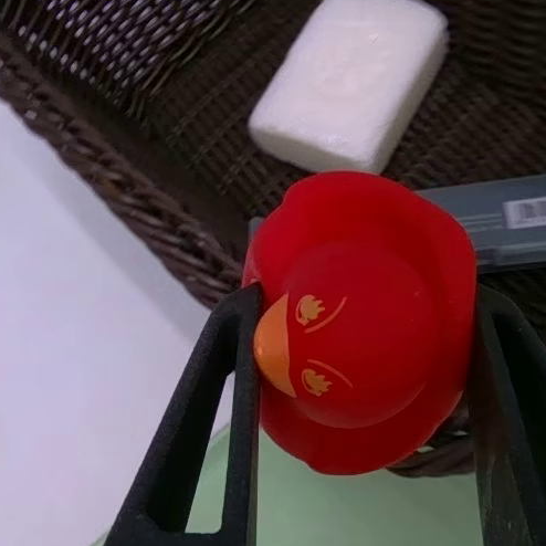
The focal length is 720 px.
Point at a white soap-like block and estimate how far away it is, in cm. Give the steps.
Location: (340, 101)
Edge pixels: (292, 47), (413, 114)
Apparent size = sqrt((413 - 292)^2 + (114 - 47)^2) = 138 px
Actual size: about 6.2 cm
Distance from the camera = focal length * actual size / apparent size = 720 * 6.2 / 138 = 32.3 cm
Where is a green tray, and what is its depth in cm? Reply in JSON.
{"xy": [370, 537], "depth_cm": 26.9}
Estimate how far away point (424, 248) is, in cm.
11.0
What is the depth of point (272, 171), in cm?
32.8
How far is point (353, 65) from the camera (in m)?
0.30
